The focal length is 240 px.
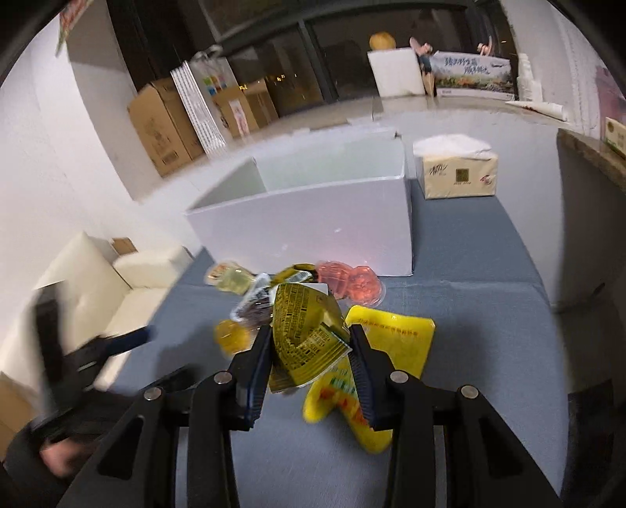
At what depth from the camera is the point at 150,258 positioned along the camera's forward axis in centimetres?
86.5

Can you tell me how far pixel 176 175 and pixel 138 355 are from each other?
640 millimetres

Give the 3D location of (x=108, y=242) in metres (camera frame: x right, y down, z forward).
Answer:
(-1.178, -0.165, 1.046)

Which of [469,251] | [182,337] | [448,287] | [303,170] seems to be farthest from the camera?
[303,170]

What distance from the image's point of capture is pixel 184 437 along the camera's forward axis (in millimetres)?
183

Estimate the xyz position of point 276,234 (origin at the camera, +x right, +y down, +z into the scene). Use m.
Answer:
(-0.037, -0.041, 0.274)

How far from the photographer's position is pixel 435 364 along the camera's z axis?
0.18m

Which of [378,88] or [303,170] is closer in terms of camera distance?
[303,170]

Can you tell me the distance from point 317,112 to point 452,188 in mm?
594

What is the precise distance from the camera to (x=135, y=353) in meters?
0.30

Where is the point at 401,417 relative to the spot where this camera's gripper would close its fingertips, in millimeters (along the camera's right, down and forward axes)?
(26, 7, -72)

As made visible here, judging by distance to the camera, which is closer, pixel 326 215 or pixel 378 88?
pixel 326 215

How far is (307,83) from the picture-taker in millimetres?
800

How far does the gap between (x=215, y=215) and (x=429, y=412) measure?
292 millimetres

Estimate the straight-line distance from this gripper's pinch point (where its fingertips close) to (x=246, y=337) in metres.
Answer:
0.15

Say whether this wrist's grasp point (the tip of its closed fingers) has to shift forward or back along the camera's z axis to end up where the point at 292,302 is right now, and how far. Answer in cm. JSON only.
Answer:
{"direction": "back", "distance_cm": 1.9}

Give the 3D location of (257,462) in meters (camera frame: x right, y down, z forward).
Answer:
(-0.044, 0.166, 0.155)

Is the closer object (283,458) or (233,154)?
(283,458)

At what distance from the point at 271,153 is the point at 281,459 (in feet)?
1.52

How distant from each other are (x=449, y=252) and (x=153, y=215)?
0.96 meters

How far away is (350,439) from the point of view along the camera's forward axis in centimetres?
15.4

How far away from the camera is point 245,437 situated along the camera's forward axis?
17.6 cm

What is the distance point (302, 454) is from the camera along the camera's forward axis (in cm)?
15.5

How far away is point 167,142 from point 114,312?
2.932 feet

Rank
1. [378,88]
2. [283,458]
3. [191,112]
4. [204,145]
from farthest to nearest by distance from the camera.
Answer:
[204,145]
[191,112]
[378,88]
[283,458]

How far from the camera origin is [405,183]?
18.8cm

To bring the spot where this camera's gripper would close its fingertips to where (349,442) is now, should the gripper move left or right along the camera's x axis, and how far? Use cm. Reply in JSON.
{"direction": "right", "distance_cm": 3.1}
